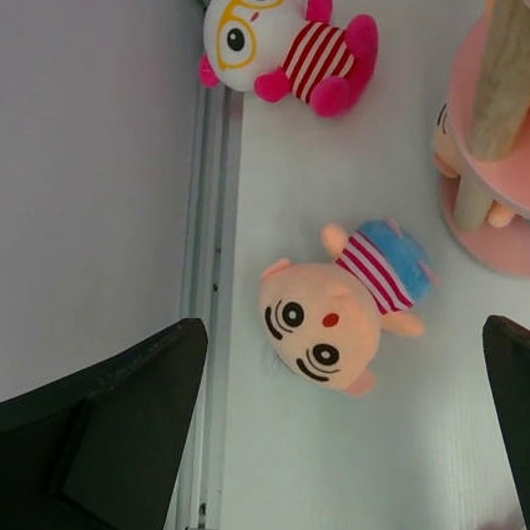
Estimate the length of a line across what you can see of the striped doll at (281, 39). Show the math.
True span: about 18.5 cm
Edge pixels: (206, 19), (375, 64)
Apparent span = sqrt((375 - 206)^2 + (64 - 19)^2) = 175 px
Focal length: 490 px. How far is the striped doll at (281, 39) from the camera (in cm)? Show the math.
Distance from the camera = focal length * true span / apparent span = 490 * 18.5 / 175 = 51.8 cm
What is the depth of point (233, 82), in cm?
52.9
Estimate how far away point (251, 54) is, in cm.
50.3
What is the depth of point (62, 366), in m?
0.391
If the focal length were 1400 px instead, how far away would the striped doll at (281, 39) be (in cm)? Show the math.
Distance from the camera = focal length * true span / apparent span = 1400 * 18.5 / 175 = 148.0 cm
